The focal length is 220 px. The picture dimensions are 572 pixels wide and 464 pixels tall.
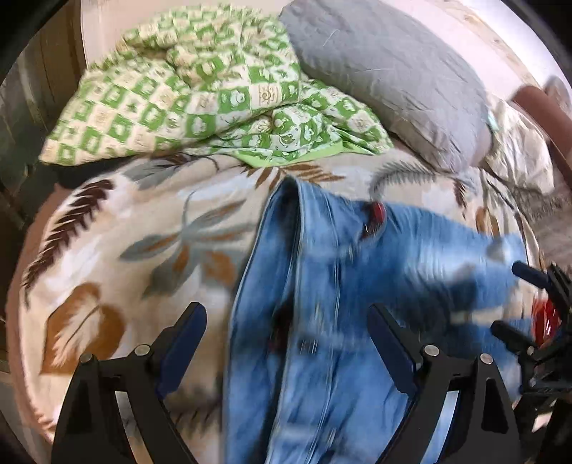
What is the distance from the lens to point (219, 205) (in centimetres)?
25.5

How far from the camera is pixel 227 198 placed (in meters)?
0.261

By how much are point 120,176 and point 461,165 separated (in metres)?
0.635

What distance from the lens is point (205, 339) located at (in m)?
0.178

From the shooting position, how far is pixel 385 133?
36.4 centimetres

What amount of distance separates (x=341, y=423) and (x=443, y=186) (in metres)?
0.453

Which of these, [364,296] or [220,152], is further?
[220,152]

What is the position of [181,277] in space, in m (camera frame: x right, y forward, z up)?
(-0.105, 0.205, -0.031)

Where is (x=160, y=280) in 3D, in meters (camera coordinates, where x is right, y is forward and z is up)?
(-0.128, 0.199, -0.036)

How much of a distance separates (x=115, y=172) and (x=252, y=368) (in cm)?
30.5

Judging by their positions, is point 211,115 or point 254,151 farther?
point 254,151

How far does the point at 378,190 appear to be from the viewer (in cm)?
31.7

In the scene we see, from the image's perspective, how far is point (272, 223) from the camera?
0.221 metres

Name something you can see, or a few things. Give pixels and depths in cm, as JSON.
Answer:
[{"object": "leaf-print blanket", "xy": [125, 250], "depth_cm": 20.8}, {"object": "grey pillow", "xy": [390, 71], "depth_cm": 28.0}, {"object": "green checked quilt", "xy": [200, 100], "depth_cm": 23.8}, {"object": "red label", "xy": [375, 214], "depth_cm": 23.1}]

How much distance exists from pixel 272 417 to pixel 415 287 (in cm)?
18.8

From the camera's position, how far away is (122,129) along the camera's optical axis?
0.733 feet

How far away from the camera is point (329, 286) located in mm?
191
